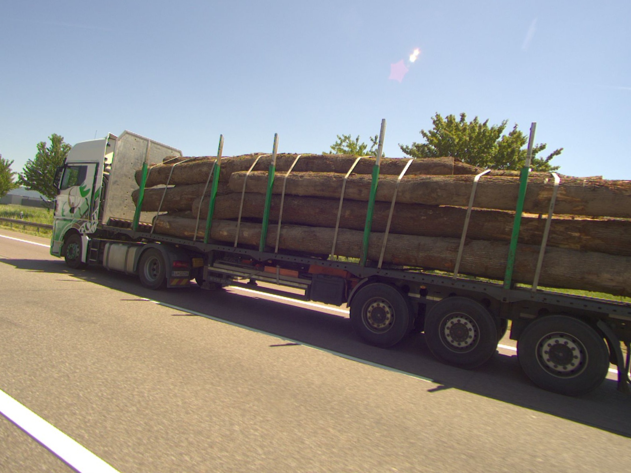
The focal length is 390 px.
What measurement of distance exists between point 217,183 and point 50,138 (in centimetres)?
3438

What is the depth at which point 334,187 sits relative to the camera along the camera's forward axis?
717 centimetres

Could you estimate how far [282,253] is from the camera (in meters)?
8.86

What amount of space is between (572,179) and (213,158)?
796cm

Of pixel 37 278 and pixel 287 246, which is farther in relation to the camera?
pixel 37 278

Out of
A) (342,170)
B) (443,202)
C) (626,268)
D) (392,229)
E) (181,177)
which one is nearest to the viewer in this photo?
(626,268)

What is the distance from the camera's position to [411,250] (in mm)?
6390

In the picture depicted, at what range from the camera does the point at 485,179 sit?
594 cm

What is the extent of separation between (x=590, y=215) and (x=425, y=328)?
108 inches

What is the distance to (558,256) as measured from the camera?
543 cm

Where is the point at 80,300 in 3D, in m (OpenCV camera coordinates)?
(-4.24, 1.12, 6.91)

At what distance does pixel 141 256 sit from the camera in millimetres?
9580

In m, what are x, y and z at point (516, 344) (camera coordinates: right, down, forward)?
(2.86, 1.49, 5.56)

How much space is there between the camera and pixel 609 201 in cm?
520

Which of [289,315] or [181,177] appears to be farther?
[181,177]

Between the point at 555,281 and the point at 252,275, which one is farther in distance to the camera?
the point at 252,275

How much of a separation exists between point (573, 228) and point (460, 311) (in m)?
2.52

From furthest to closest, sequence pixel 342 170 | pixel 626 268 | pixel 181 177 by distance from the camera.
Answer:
1. pixel 181 177
2. pixel 342 170
3. pixel 626 268

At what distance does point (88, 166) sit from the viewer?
36.5ft

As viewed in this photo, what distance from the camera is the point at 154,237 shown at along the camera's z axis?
934 cm

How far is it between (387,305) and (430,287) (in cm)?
78

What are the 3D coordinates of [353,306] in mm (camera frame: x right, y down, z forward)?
(656, 1173, 6779)

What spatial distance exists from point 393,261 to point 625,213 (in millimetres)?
3181
